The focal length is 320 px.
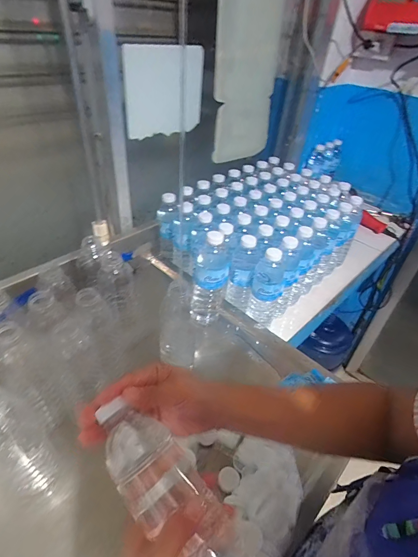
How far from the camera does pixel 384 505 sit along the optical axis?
255 millimetres

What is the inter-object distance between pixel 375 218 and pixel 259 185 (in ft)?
1.592

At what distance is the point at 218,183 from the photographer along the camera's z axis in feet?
2.893

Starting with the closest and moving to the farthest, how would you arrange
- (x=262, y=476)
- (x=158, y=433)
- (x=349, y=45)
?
(x=158, y=433), (x=262, y=476), (x=349, y=45)

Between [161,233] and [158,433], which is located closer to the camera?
[158,433]

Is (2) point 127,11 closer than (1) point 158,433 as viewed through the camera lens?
No

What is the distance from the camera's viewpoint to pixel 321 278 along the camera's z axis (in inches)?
34.70

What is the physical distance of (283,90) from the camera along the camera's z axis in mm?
1026

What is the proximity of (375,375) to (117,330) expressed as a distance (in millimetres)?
1515

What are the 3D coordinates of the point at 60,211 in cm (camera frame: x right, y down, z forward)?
(-32.5, -14.6, 70.4)

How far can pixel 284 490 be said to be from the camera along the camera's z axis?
432mm

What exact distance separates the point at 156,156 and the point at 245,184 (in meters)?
0.260

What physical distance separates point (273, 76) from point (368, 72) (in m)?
0.351

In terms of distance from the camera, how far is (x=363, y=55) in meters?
1.014

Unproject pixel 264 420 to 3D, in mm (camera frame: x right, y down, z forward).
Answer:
(60, 154, 347)

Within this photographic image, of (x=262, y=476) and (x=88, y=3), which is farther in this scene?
(x=88, y=3)

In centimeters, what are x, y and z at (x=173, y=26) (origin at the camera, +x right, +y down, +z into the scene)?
(-8.5, -60.0, 76.4)

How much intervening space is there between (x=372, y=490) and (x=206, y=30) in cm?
88.5

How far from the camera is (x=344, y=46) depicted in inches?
39.06

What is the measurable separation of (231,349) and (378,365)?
134.1 cm

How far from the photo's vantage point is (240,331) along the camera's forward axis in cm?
68.3

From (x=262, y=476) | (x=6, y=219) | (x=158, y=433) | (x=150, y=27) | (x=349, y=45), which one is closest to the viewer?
(x=158, y=433)

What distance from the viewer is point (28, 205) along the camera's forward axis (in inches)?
26.72
